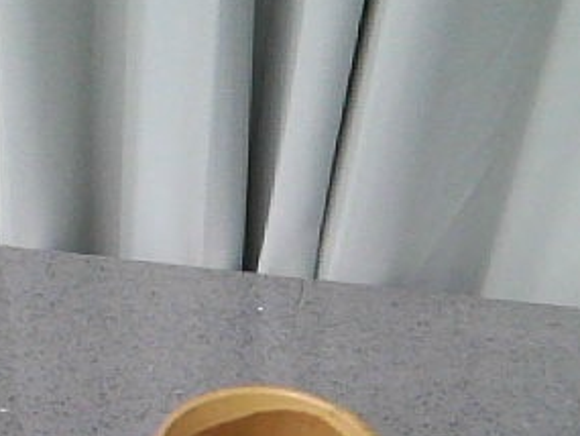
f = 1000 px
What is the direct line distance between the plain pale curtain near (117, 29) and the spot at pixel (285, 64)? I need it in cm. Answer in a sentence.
Taking depth into account, the plain pale curtain near (117, 29) and the spot at pixel (285, 64) are 12.1 cm apart.
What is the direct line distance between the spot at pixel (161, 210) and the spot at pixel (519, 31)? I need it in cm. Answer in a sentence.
Taking depth into account, the spot at pixel (161, 210) and the spot at pixel (519, 31) are 26.5 cm apart.
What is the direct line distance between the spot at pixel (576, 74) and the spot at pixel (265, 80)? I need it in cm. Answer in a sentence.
Taking depth into account, the spot at pixel (576, 74) and the spot at pixel (265, 80) are 19.9 cm apart.
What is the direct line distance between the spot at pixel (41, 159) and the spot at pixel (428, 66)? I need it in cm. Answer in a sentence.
Taking depth into account, the spot at pixel (41, 159) and the spot at pixel (428, 66) are 27.5 cm apart.
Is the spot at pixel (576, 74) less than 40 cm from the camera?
No
